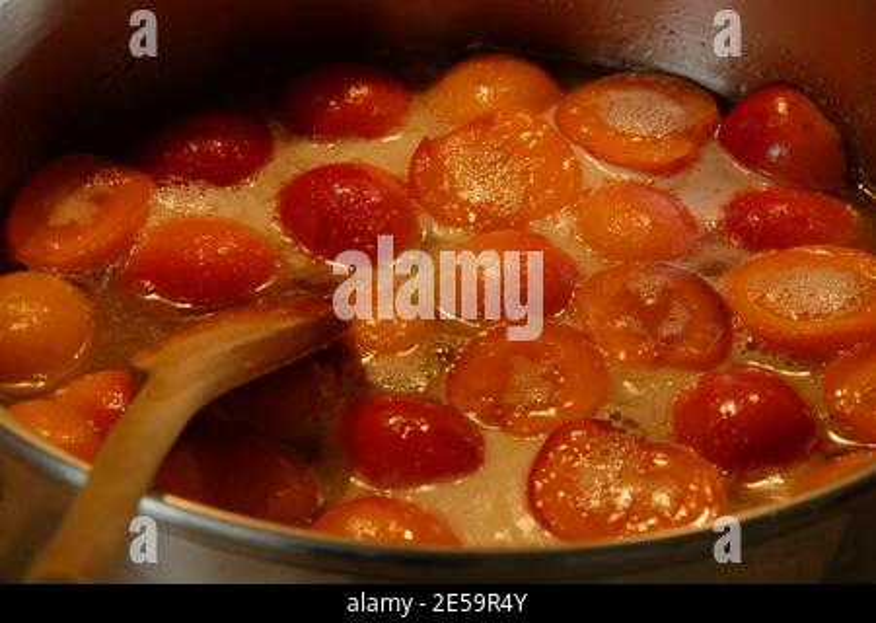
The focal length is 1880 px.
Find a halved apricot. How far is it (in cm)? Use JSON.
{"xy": [620, 483], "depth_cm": 50.4}
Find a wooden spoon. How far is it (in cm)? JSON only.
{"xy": [166, 417], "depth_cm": 44.8}
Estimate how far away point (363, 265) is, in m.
0.59
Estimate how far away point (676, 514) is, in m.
0.50
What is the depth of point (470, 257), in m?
0.58
